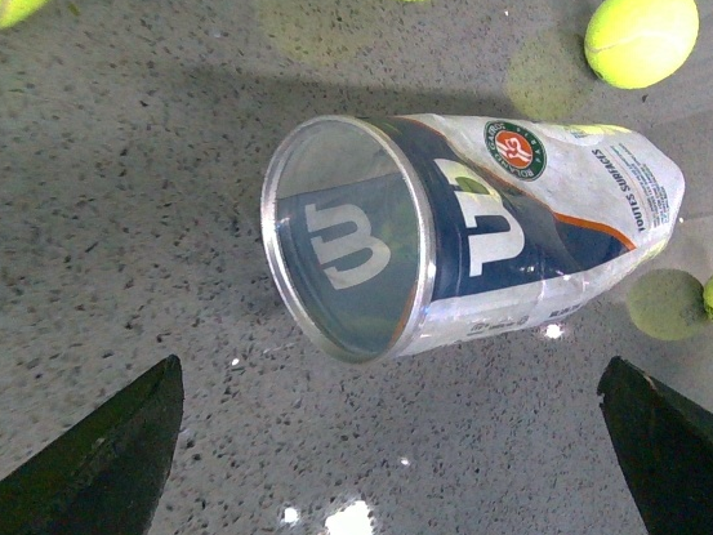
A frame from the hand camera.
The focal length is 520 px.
**Camera distance of the spot at pixel <125, 438>, in centimetres? Answer in a sentence.**
It's about 7.7cm away.

**Estimate how far from the lens the spot at pixel <526, 106> is. Use centimetres. Tell me briefly.**
About 31.0cm.

**What is the true 3D distance from the spot at pixel <526, 106> to the spot at pixel <307, 103>, in centimetres? Answer in a sentence.**
I get 16.5cm.

**Length of the straight line joining the spot at pixel <507, 375> and the spot at pixel <555, 68>, in centimetres? Answer in a sentence.**
My estimate is 20.9cm.

**the depth at the spot at pixel <270, 429>, in centimetres? Answer in a sentence.**
It's about 17.2cm away.

**What's the spatial distance between the spot at pixel <444, 14> and the spot at pixel <125, 438>, in centimetres? Tell me briefly.**
Around 26.2cm, point to point.

**Can you tell me whether the spot at pixel <444, 14> or the spot at pixel <307, 103> is closer to the camera? Tell me briefly.**
Going with the spot at pixel <307, 103>.

**Which one is farther, camera-wise: the spot at pixel <507, 375> or the spot at pixel <555, 68>? Tell me briefly.**
Looks like the spot at pixel <555, 68>.

